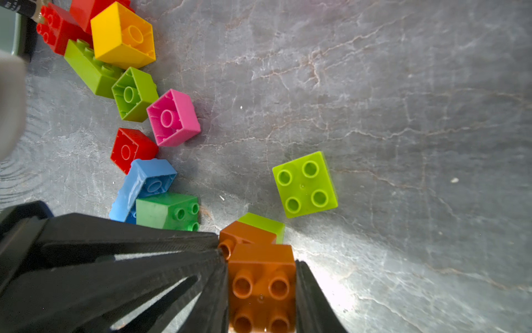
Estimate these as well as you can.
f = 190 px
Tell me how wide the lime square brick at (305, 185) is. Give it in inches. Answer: 1.2 in.
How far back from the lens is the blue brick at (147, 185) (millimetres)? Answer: 161 mm.
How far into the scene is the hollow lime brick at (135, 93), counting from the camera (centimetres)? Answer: 16.4 cm.
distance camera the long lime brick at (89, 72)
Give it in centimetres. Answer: 17.0 cm.
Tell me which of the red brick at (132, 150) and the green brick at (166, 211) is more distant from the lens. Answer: The red brick.
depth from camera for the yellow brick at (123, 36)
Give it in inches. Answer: 6.0 in.
